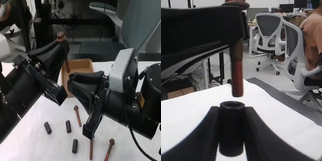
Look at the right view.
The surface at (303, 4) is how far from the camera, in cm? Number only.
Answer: 585.0
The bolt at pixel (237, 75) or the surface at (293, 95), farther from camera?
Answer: surface at (293, 95)
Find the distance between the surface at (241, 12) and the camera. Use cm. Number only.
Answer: 10.9
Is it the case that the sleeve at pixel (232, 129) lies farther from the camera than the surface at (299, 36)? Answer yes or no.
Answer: No.
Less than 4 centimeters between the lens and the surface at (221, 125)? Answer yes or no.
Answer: No.
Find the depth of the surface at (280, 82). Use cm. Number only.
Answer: 260.0
